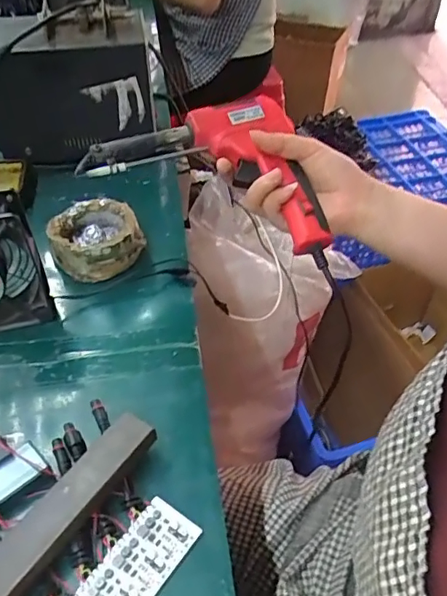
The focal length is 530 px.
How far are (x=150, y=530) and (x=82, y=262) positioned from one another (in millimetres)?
259

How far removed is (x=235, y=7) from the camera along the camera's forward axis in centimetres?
124.2

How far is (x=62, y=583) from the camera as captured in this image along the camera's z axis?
32.5cm

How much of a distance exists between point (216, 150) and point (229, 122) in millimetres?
33

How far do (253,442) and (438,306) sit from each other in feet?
2.244

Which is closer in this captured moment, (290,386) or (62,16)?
(62,16)

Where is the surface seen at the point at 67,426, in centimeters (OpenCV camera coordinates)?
(-11.9, 9.8, 40.1)

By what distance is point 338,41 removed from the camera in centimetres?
213.7

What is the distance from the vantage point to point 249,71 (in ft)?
4.539

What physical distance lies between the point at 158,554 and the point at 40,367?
19.1 cm

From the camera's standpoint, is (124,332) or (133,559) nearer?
(133,559)

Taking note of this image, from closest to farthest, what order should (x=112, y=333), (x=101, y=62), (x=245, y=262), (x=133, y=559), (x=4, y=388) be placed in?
1. (x=133, y=559)
2. (x=4, y=388)
3. (x=112, y=333)
4. (x=101, y=62)
5. (x=245, y=262)

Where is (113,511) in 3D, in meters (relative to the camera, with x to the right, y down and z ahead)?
(-0.075, 0.147, 0.359)

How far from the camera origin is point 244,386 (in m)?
0.859

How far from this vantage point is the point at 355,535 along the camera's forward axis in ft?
1.457

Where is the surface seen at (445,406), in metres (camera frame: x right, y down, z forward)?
(0.104, 0.051, 0.247)

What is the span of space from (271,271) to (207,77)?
688 mm

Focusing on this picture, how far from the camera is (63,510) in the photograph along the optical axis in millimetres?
337

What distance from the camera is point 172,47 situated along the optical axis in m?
1.406

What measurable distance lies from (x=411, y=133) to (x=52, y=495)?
4.309ft

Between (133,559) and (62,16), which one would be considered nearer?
(133,559)

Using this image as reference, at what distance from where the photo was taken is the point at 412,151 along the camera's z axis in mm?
1348

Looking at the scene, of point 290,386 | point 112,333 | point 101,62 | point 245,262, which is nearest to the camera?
point 112,333
